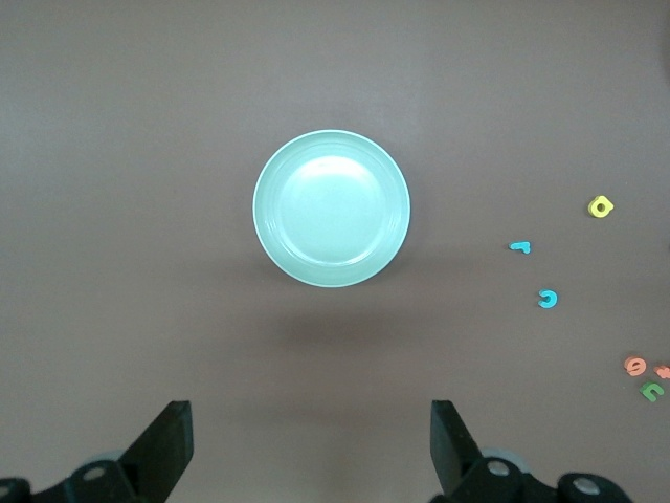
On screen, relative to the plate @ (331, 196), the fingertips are lower.
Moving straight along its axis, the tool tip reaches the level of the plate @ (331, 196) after 0.372 meters.
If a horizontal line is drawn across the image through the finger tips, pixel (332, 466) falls below it.
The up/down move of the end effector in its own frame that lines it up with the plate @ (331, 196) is 0.107 meters up.
